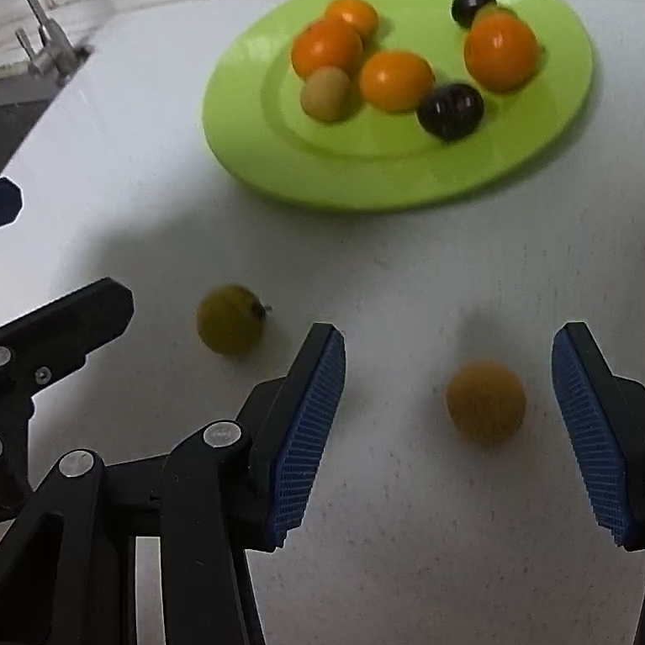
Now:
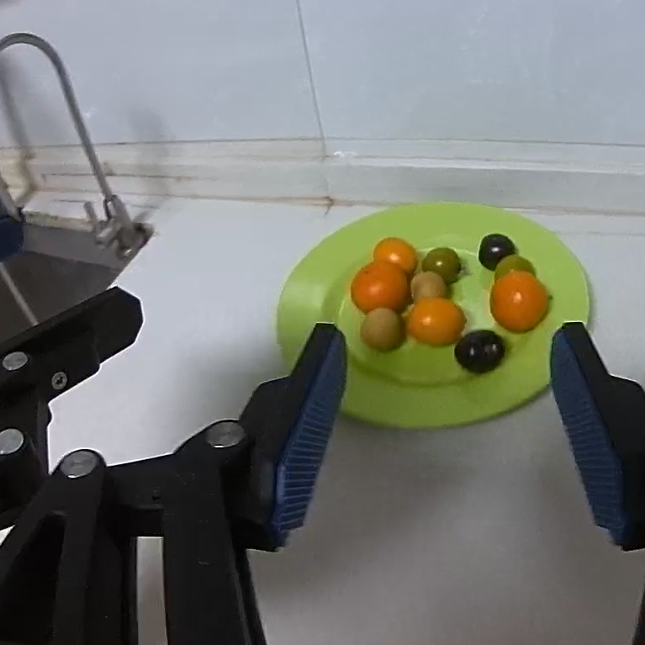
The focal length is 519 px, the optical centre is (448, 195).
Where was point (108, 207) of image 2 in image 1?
[42, 32]
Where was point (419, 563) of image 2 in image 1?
[370, 401]
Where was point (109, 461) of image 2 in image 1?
[25, 303]
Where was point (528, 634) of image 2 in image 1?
[521, 508]
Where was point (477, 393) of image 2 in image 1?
[448, 166]
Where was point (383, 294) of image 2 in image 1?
[329, 53]
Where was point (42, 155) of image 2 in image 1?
out of view
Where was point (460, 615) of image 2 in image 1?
[426, 479]
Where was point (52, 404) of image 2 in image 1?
out of view
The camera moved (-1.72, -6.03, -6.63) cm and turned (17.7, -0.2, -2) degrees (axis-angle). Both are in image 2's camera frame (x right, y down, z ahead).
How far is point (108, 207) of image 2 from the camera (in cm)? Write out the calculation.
Same point in image 1: (42, 32)
Lens distortion: too large to triangulate
Depth ~ 45.4 cm
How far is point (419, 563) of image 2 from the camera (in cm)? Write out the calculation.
Same point in image 1: (370, 401)
Lens distortion: too large to triangulate
Depth ~ 21.6 cm
